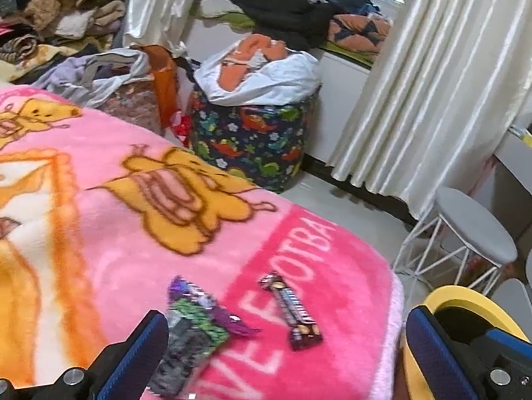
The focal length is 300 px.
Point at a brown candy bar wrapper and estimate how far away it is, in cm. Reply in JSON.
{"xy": [294, 312], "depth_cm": 26.1}
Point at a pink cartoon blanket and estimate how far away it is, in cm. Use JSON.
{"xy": [38, 224], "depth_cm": 21.0}
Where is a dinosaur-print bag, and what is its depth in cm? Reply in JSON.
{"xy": [250, 141], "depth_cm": 114.1}
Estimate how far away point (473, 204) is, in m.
0.91
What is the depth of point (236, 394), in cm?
19.9
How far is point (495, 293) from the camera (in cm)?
81.6
